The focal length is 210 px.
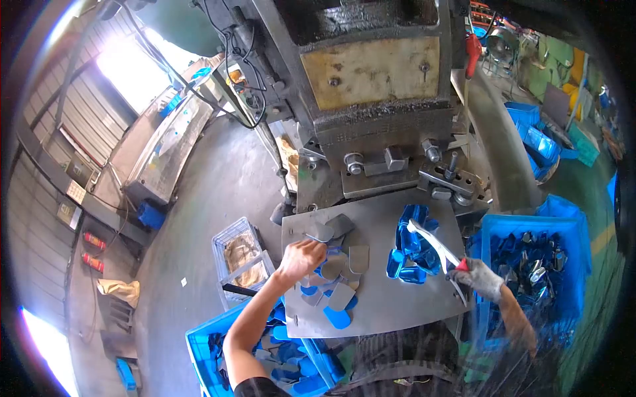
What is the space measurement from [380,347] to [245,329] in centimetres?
42.0

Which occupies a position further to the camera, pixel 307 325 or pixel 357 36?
pixel 307 325

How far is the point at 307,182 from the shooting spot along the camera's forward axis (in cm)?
63.8

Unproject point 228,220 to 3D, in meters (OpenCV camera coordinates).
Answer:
(-0.888, 0.145, 1.825)

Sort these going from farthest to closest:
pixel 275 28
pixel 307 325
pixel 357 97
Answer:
1. pixel 307 325
2. pixel 357 97
3. pixel 275 28

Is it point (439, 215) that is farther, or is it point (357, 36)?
point (439, 215)

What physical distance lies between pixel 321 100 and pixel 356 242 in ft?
1.104

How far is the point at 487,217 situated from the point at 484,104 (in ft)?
4.818

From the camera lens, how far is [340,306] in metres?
0.434

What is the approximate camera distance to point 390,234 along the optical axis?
48.0cm

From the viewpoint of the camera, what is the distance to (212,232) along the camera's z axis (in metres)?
1.868

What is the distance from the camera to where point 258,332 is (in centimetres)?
31.2

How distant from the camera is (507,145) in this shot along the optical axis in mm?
1060

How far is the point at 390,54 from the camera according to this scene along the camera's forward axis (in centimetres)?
21.0

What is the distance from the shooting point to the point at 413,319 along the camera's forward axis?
38.2cm

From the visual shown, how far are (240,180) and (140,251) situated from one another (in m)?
1.983

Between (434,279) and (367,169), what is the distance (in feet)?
1.057

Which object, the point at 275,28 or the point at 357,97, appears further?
the point at 357,97

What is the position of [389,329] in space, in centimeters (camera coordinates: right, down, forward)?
(15.8, 28.4, 39.0)

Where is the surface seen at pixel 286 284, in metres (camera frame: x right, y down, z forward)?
(-0.067, 0.152, 0.370)

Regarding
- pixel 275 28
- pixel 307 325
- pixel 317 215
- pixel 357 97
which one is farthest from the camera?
pixel 317 215

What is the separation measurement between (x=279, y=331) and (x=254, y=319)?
11.37 inches

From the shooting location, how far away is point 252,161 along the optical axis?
2181 millimetres
